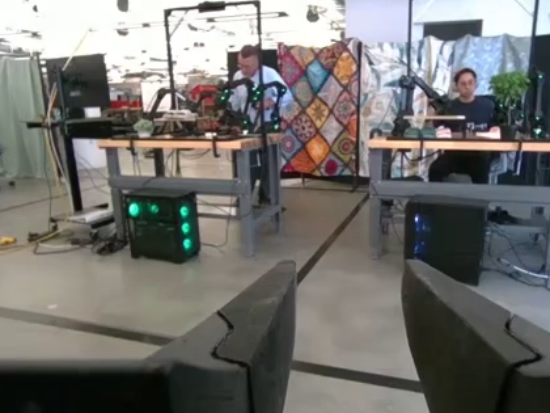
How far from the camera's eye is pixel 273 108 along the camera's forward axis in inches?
149.72

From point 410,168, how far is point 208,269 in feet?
5.534

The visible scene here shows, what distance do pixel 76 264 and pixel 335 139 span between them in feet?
11.180

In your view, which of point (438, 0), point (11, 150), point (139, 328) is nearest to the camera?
point (139, 328)

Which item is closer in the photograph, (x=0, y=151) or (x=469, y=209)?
(x=469, y=209)

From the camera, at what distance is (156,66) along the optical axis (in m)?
4.515

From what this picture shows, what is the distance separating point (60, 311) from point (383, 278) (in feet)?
6.328

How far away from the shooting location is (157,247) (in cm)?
323.6

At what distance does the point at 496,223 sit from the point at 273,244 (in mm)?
1696

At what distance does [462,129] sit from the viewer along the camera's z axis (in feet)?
9.125

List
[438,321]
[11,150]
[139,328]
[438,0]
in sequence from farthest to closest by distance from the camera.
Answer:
1. [11,150]
2. [438,0]
3. [139,328]
4. [438,321]

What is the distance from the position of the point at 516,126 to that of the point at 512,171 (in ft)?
1.145

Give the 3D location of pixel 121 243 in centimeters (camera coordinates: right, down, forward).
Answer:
(-123.8, 29.8, 355.8)

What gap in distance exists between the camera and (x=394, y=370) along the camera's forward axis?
1783 millimetres

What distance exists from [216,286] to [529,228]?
2165mm

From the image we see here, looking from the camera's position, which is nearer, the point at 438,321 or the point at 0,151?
the point at 438,321

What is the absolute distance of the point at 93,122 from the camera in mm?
3723

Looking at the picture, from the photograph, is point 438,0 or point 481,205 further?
point 438,0

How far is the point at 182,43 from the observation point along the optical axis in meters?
4.209

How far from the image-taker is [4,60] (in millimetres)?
5084

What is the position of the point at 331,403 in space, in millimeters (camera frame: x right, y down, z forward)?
(224, 766, 1630)

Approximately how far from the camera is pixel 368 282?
104.24 inches

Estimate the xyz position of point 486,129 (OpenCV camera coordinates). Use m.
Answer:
(1.436, -0.525, 2.752)
